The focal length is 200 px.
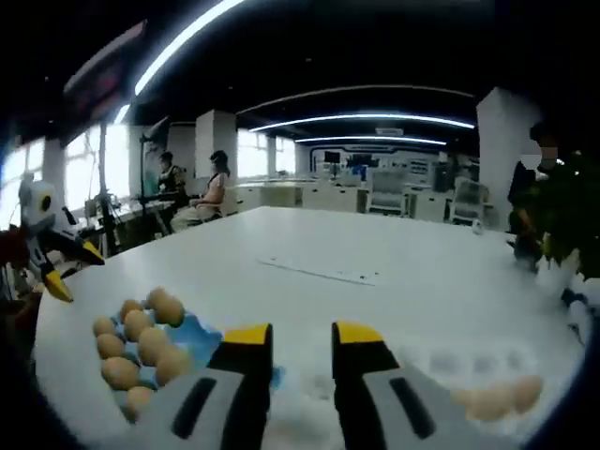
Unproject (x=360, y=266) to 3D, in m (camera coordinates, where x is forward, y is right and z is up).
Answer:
(0.398, 0.121, -0.074)

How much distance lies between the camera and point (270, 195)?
10.641 feet

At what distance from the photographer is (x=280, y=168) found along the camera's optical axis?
18.543 feet

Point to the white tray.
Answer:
(441, 361)

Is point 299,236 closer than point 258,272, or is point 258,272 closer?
point 258,272

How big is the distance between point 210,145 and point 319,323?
4.388m

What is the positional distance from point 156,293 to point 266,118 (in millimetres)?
5640

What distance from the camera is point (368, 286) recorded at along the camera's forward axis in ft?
1.068

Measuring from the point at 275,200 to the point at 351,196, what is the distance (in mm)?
1394

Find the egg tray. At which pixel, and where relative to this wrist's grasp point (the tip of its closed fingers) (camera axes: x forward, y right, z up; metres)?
[202,330], offset (0.059, -0.129, -0.060)

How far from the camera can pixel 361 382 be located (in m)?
0.054

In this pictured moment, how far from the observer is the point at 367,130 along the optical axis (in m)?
5.201

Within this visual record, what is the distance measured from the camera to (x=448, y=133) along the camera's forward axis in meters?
4.400

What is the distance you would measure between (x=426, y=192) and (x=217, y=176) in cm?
259.2

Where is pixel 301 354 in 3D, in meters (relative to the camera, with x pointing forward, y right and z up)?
(0.191, -0.002, -0.139)

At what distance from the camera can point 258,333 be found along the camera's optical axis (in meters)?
0.088

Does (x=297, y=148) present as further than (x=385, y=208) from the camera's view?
Yes

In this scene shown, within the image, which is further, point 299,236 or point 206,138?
point 206,138

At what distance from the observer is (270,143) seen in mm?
5463
